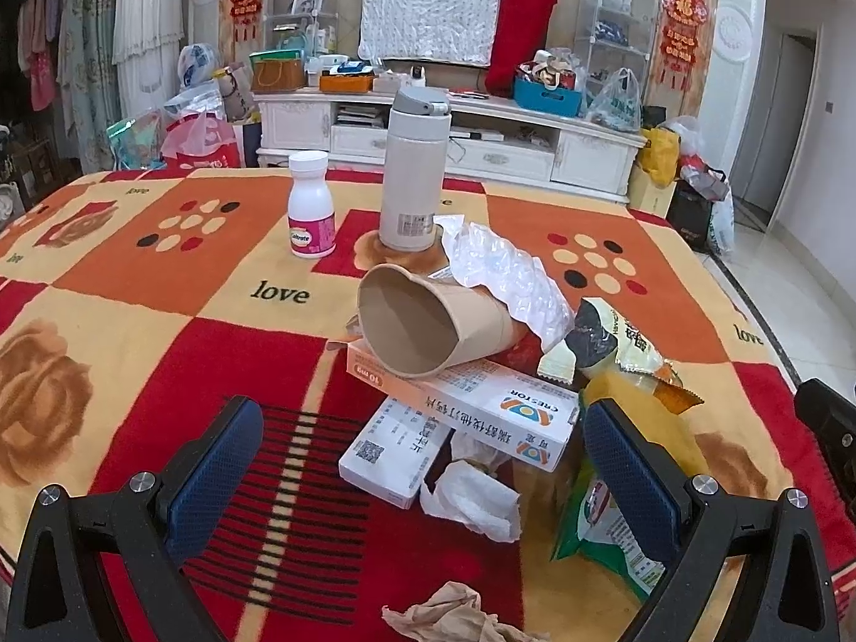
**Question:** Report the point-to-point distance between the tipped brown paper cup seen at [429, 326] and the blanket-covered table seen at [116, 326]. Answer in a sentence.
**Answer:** The Euclidean distance from the tipped brown paper cup to the blanket-covered table measures 0.296 m.

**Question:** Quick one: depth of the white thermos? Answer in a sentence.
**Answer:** The depth of the white thermos is 0.372 m.

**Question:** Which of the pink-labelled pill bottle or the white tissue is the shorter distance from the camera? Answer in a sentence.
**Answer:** In the comparison between the pink-labelled pill bottle and the white tissue, the closer to the camera is the white tissue.

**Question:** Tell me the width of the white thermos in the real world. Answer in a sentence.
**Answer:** The physical width of the white thermos comes out to 0.062 m.

